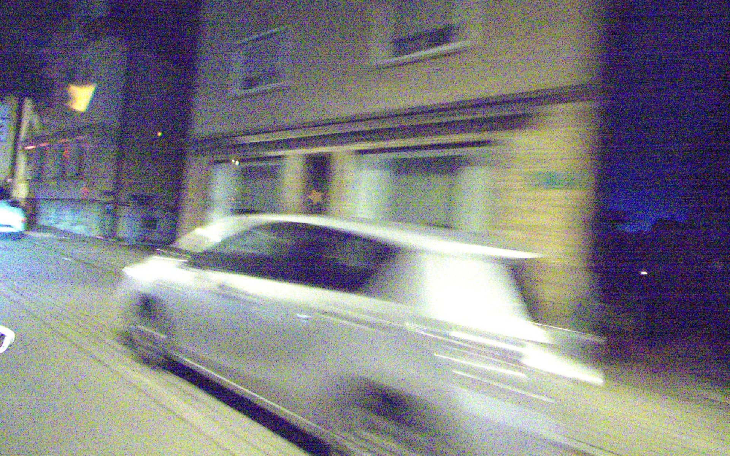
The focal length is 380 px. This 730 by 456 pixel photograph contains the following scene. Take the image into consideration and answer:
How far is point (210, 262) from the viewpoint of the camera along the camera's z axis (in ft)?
10.8

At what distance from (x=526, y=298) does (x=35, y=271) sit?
9013mm

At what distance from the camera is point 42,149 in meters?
17.2

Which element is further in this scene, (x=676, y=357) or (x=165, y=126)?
(x=165, y=126)

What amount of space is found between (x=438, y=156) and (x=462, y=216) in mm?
1122

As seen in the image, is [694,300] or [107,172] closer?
[107,172]

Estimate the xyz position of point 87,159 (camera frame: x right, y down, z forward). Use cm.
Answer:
(-1054, -285, 1415)

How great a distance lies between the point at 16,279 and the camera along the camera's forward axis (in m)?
6.46

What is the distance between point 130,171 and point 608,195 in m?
18.1

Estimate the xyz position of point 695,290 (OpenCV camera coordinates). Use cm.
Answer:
(1598, 244, 1822)

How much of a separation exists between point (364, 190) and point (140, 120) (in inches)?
467

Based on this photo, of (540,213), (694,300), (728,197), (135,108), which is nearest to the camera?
(540,213)

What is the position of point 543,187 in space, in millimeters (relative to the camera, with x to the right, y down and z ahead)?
(2523, -699, 5343)

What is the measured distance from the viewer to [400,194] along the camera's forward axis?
7.26 m

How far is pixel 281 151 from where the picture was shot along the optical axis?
328 inches

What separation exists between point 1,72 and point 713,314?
27.9 metres

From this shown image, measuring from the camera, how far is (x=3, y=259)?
8.10 metres

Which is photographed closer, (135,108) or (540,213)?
(540,213)

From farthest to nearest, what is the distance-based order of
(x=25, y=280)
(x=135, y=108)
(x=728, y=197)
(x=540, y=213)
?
(x=728, y=197) → (x=135, y=108) → (x=25, y=280) → (x=540, y=213)

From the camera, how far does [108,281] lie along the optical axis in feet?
23.9

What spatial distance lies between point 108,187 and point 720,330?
21.4 metres

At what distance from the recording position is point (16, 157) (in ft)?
70.3

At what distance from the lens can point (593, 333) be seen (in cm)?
889
